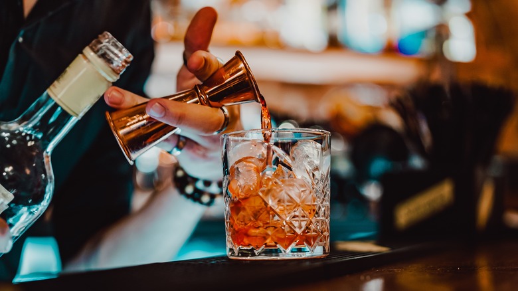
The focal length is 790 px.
The depth gap between the copper jigger @ x=205, y=93 and the farther beaded bracelet @ x=197, y=187 is 17.0 cm.
Seen from the camera, the rocks glass @ x=276, y=193 lies at a depth of 55.8 cm.
The rocks glass @ x=276, y=193 lies at a distance from the beaded bracelet @ x=197, y=187 of about 21.9 cm.
Seen from the camera, the clear ice cube @ x=306, y=159 lies at a depth of 57.2 cm.
Looking at pixel x=186, y=81 and pixel x=295, y=229, the one further back is pixel x=186, y=81.
The estimated depth of pixel x=266, y=159 from the camera is 57.2 cm.
